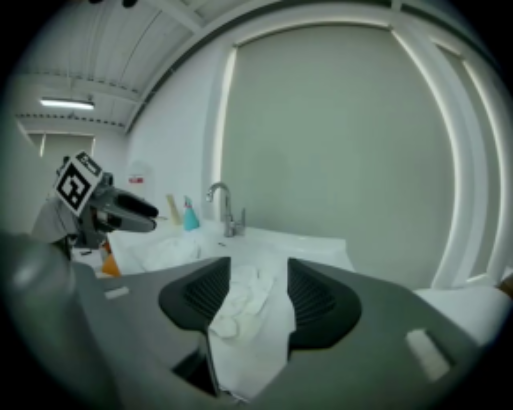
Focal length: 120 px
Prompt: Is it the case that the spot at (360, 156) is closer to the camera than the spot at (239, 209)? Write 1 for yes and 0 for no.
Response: 1

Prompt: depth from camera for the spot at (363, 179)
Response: 19.0 inches

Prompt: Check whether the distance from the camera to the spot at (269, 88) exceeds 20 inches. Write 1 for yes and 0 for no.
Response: 1

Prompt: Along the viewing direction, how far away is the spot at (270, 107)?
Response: 25.1 inches

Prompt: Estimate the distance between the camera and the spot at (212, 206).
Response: 31.1 inches

